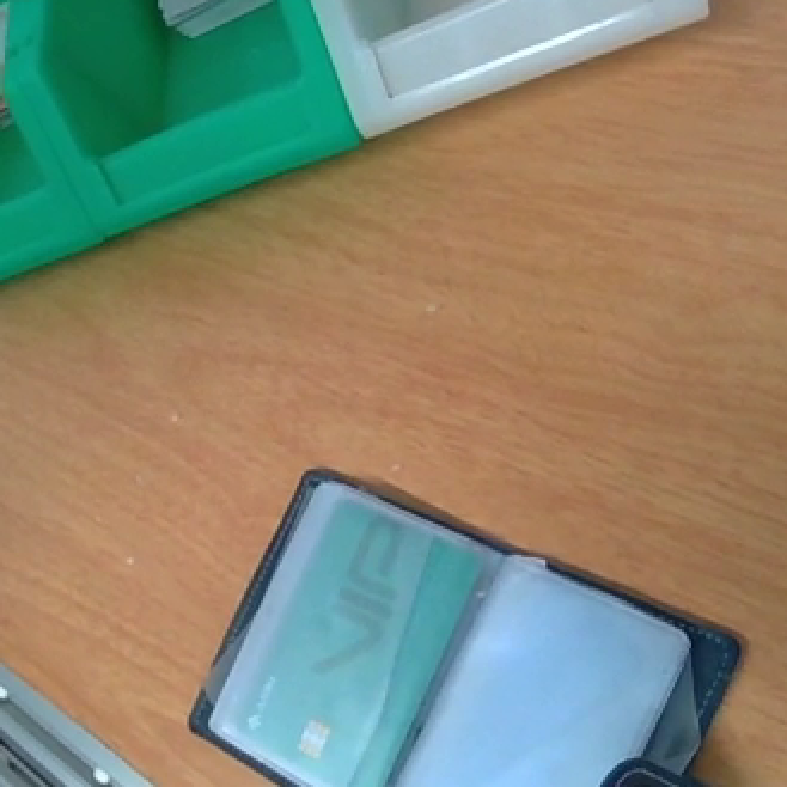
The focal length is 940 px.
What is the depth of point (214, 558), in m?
0.36
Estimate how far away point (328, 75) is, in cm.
32.8
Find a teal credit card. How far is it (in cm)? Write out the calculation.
Position in the image: (369, 623)
Endpoints: (298, 777), (409, 520)
Apparent span = √((409 − 298)² + (777 − 520)²) = 280 px
Actual span ≈ 9.0 cm
Depth = focal length × actual span ÷ apparent span = 940 × 9.0 ÷ 280 = 30.2 cm
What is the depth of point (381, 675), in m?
0.30
